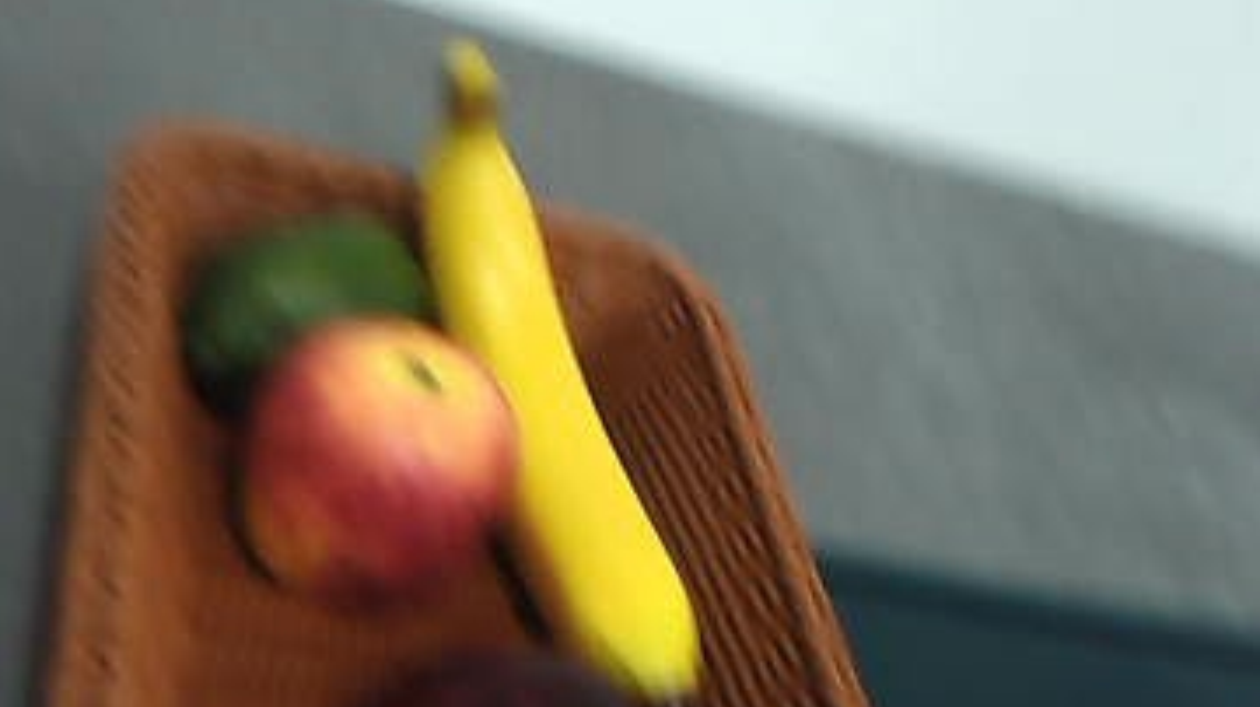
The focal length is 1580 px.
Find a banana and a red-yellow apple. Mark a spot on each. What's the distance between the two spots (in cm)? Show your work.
Banana: pixel (586, 544), depth ≈ 42.1 cm
Red-yellow apple: pixel (383, 446), depth ≈ 37.9 cm
Gap in the image plane ≈ 5.6 cm
Depth gap = 42.1 - 37.9 = 4.2 cm
Distance = √(gap in the image plane² + depth gap²) = √(5.6² + 4.2²) = 7.0 cm
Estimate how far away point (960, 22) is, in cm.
80.4
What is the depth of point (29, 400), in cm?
44.6
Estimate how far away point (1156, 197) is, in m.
0.90
